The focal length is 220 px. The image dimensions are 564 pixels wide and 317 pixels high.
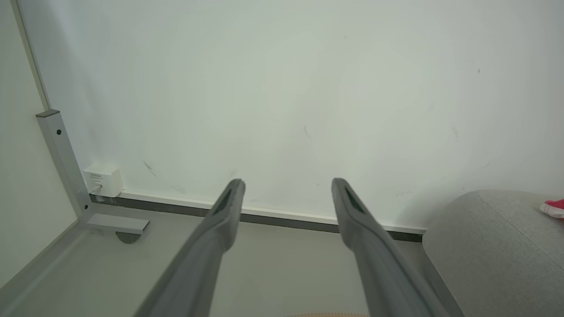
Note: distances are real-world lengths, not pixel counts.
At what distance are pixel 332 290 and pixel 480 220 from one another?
39.6 centimetres

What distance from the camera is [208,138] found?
1.980 ft

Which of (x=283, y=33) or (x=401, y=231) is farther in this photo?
(x=401, y=231)

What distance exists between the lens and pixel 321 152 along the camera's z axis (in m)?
0.622

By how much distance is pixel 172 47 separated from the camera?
1.647ft

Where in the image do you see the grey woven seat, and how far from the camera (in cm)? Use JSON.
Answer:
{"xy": [498, 246], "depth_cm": 41.9}

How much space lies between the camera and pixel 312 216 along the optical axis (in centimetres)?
73.0

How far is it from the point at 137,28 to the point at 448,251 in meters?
0.931

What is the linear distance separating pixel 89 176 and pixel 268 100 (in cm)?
57.2

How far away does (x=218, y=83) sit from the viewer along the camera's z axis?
53.8 cm

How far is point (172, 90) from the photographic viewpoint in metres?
0.546

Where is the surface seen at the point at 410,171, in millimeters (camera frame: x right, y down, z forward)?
(397, 60, 650)

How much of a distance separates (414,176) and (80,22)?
98.1 centimetres

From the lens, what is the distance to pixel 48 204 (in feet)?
1.509

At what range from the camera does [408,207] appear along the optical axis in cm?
71.6

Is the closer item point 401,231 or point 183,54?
point 183,54

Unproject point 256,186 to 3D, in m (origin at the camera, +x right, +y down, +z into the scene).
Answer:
(-0.075, 0.109, 0.680)
